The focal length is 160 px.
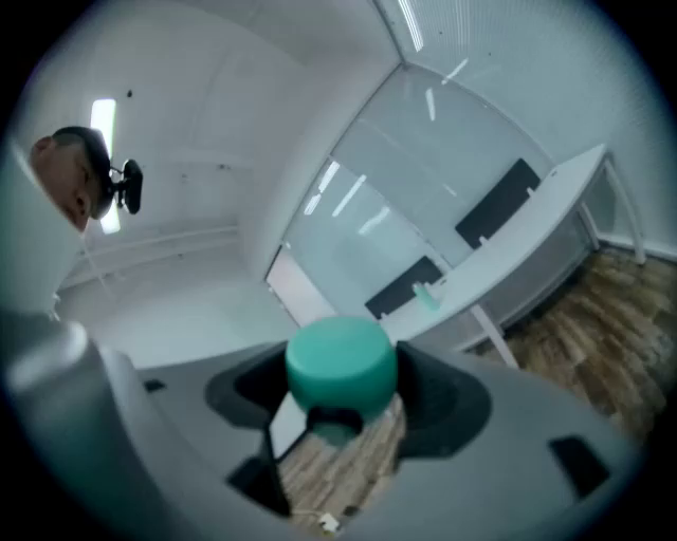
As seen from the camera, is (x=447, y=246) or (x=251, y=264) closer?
(x=447, y=246)

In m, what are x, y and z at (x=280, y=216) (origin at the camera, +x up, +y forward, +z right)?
(0.677, 2.017, -0.821)

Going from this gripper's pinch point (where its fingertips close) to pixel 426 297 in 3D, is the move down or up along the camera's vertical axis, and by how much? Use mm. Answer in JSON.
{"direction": "down", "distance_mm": 130}

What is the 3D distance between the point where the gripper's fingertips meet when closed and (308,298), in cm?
230.7

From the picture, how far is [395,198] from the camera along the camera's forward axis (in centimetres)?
127.2

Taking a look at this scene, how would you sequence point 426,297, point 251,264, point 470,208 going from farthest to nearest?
point 251,264 → point 470,208 → point 426,297

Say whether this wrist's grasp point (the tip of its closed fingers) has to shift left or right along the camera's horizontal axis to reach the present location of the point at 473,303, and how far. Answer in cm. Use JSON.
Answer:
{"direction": "right", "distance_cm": 65.1}

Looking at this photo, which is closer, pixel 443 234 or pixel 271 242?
pixel 443 234

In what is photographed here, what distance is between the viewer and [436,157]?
39.67 inches

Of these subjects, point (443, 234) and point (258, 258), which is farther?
point (258, 258)

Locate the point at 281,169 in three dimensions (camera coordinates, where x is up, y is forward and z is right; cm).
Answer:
(126.7, 182.6, -78.3)

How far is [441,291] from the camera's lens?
100.3 cm

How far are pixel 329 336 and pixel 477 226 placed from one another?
4.553ft

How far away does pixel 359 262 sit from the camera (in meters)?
1.610

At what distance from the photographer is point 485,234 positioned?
3.087 feet

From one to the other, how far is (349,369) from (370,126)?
1.774 m

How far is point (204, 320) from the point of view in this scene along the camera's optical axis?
1783 millimetres

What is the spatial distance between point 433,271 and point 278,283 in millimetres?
2298

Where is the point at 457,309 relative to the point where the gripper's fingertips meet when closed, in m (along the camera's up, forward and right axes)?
(-0.161, 0.569, 0.582)

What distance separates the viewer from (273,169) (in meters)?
1.909

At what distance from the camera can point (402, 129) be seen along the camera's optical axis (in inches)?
41.88

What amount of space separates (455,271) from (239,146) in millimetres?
3065

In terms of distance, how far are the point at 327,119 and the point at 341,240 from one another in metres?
1.340

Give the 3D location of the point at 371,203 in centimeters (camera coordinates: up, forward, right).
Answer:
(57.7, 139.0, 27.6)

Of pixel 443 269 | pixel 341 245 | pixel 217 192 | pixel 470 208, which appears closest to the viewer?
pixel 470 208

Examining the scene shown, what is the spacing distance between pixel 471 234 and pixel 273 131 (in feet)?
8.696

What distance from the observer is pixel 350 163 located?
1.389 m
